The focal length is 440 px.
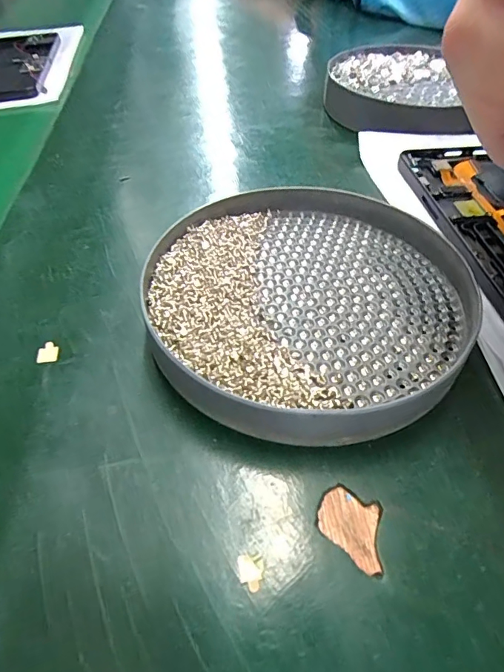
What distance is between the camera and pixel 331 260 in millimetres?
177

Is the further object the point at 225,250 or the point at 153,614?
the point at 225,250

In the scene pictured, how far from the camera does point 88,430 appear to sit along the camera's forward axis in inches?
5.28

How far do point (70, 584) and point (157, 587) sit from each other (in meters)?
0.021

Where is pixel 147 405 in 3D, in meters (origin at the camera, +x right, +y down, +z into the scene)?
(-0.033, 0.022, 0.141)

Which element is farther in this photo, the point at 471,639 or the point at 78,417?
the point at 78,417

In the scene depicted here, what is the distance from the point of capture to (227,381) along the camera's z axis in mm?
131

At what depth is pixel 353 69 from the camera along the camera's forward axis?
304mm

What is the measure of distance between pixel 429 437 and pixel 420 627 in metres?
0.051

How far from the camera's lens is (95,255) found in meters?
0.193

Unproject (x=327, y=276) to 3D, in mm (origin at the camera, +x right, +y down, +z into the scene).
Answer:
(29, -23, 171)

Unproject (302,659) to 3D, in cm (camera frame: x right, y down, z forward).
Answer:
(1.1, 7.1, 9.7)

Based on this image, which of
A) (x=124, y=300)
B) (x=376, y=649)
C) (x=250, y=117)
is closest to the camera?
(x=376, y=649)

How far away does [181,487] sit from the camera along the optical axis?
0.122 m

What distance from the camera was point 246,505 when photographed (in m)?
0.119

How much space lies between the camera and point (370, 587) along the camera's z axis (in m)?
0.106

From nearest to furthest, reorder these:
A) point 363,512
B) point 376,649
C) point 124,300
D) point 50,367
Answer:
point 376,649 → point 363,512 → point 50,367 → point 124,300

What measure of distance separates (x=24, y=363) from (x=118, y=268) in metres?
0.057

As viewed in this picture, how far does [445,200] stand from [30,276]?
0.194 meters

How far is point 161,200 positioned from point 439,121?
166 mm

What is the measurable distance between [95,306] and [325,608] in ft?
0.418

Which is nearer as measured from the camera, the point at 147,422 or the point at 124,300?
the point at 147,422

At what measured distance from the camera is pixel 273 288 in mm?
166
